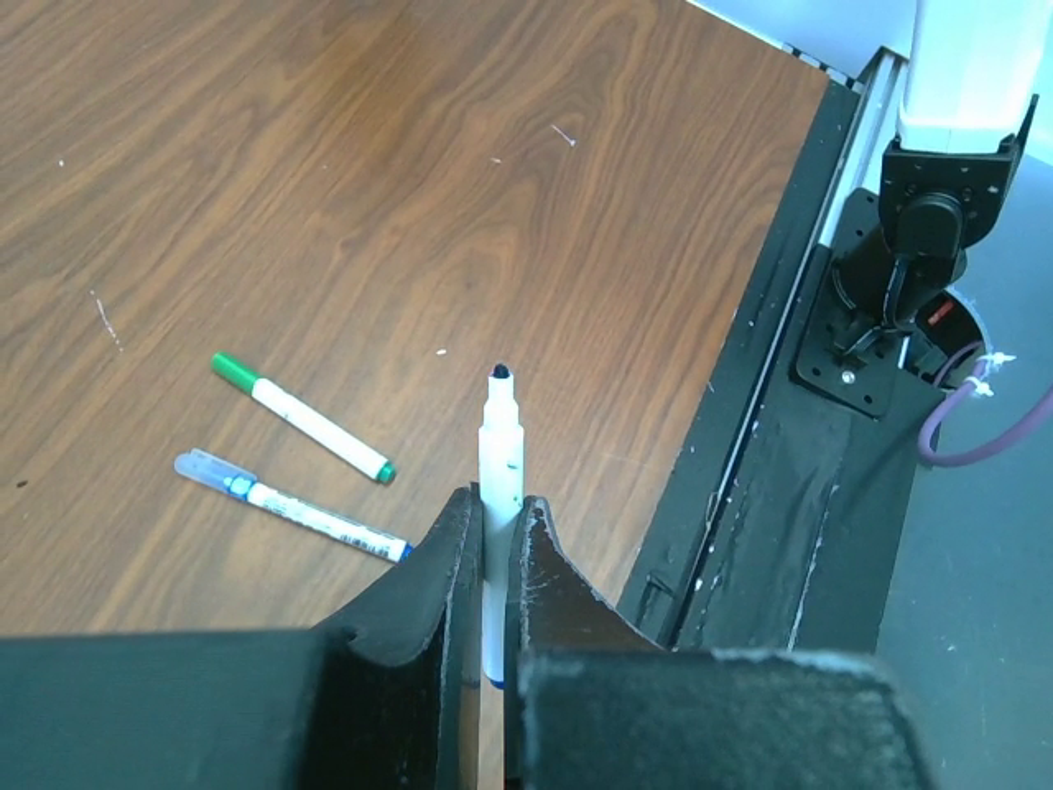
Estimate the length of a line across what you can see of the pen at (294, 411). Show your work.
Physical size ~ 12.4 cm
Opposite edges: (214, 357), (393, 478)
Size in the image = sqrt((393 - 214)**2 + (478 - 357)**2) = 216 px
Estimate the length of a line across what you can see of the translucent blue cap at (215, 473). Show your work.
Physical size ~ 4.2 cm
Opposite edges: (179, 457), (248, 488)
Size in the image = sqrt((248 - 179)**2 + (488 - 457)**2) = 76 px
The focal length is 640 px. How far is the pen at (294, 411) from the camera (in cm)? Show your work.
Distance from the camera = focal length * physical size / size in the image = 640 * 12.4 / 216 = 36.7 cm
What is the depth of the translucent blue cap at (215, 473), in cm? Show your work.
Distance from the camera = focal length * physical size / size in the image = 640 * 4.2 / 76 = 35.4 cm
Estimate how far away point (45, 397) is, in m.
0.344
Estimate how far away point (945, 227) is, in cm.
35.4
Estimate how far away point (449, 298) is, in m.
0.416
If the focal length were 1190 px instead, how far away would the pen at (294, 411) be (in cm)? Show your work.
Distance from the camera = focal length * physical size / size in the image = 1190 * 12.4 / 216 = 68.3 cm
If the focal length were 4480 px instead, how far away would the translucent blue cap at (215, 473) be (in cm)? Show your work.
Distance from the camera = focal length * physical size / size in the image = 4480 * 4.2 / 76 = 247.6 cm
